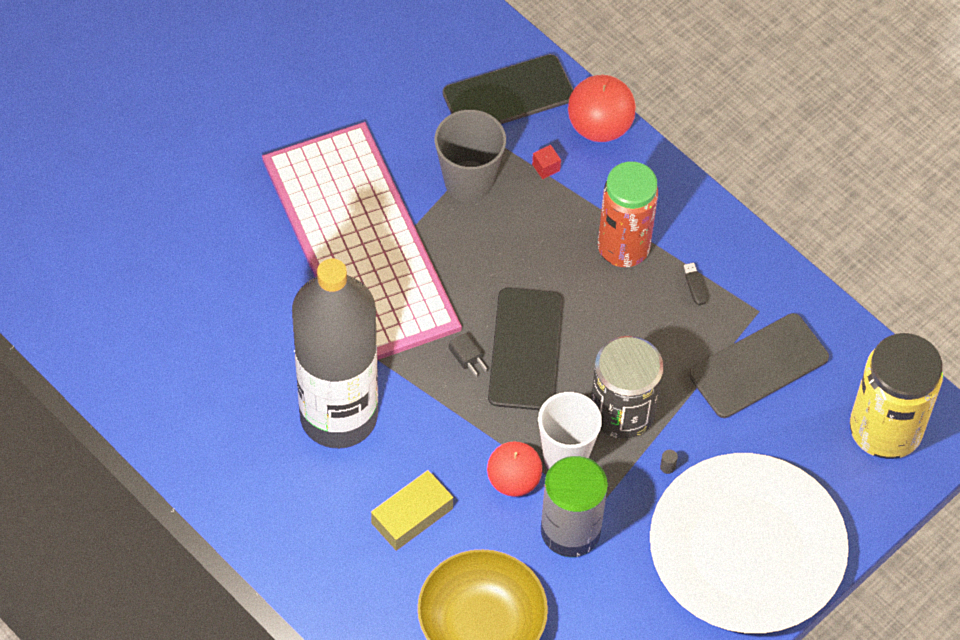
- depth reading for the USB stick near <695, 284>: 312 cm
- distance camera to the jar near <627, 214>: 304 cm
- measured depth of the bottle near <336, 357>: 284 cm
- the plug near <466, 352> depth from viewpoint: 306 cm
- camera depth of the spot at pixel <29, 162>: 320 cm
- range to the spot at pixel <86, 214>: 316 cm
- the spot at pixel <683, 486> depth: 299 cm
